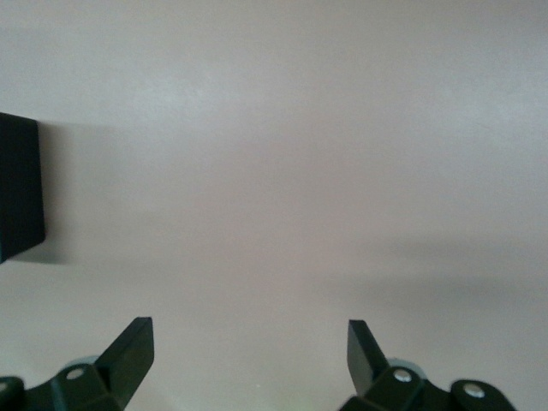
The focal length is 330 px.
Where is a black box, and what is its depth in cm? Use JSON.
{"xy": [21, 205], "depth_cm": 54.8}
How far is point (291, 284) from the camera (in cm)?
58.6
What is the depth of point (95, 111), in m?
0.566
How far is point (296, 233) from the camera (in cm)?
57.0
